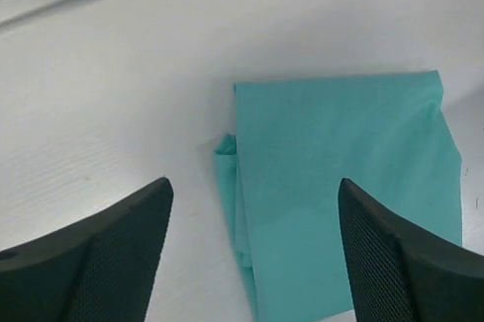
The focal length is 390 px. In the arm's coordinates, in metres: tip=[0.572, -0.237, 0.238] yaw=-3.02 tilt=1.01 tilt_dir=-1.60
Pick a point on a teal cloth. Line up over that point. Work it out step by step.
Teal cloth: at (374, 130)
Going straight down, the gripper lands at: (205, 183)
Error right in the image ~ 0.155 m
Error up in the image ~ 0.052 m
Image right, in the arm's axes = (cos(yaw), sin(yaw)) = (cos(-3.02), sin(-3.02)) = (-0.993, -0.121)
Image up, in the arm's axes = (-sin(yaw), cos(yaw)) = (0.121, -0.993)
Move = error right * image right + error up * image up = 0.155 * (-0.993, -0.121) + 0.052 * (0.121, -0.993) = (-0.148, -0.070) m
New position = tip + move = (0.572, -0.237) + (-0.148, -0.070) = (0.424, -0.307) m
Length of the move = sqrt((-0.148)**2 + (-0.070)**2) = 0.164 m
Lined up before moving (within 0.02 m)? 0.164 >= 0.02, so no
